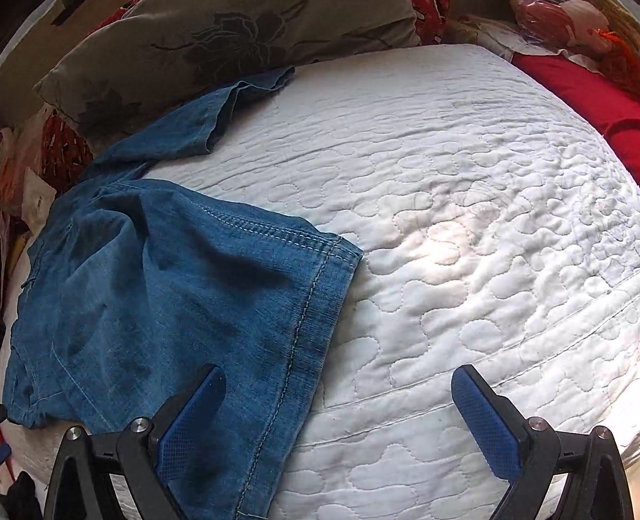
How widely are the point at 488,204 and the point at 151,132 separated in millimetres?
361

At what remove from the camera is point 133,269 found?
0.530ft

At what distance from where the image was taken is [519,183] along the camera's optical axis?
0.155m

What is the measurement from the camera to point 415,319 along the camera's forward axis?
0.131m

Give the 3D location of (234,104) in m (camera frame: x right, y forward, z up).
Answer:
(-0.093, 0.252, 0.169)

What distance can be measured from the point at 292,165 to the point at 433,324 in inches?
6.12

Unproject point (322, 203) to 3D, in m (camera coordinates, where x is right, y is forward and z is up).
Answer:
(0.001, 0.181, 0.038)

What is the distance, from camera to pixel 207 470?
0.106 m

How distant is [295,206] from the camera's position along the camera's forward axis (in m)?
0.185

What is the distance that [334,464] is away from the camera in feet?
0.349

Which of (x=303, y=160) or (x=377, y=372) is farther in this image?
(x=303, y=160)

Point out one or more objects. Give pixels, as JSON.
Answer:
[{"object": "grey floral pillow", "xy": [222, 27]}, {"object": "red cushion", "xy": [607, 118]}]

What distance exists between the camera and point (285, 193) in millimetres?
193

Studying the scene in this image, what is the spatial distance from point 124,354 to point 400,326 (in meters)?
0.165

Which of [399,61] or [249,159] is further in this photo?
[399,61]

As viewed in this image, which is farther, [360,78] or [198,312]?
[360,78]

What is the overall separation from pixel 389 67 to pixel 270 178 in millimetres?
243

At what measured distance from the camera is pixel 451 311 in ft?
0.422
